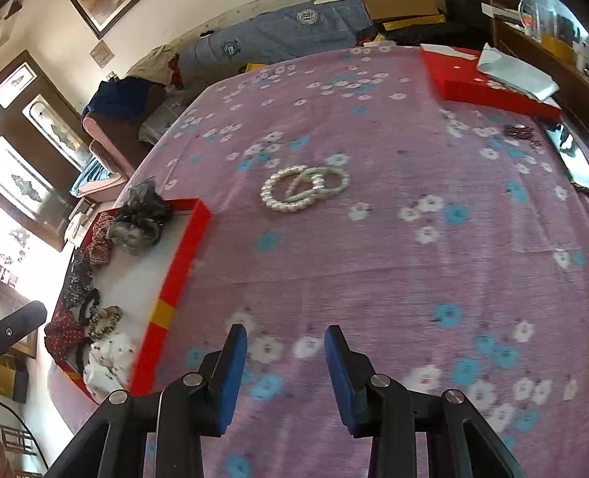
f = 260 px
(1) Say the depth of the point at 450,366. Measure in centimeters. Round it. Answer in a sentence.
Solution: The depth is 14 cm.
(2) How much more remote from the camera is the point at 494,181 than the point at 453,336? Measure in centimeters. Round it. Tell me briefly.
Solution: About 6 cm further away.
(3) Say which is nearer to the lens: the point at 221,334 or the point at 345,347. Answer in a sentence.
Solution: The point at 345,347 is nearer the lens.
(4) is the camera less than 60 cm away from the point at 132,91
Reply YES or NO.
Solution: NO
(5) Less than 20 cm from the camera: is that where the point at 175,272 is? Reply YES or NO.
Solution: NO
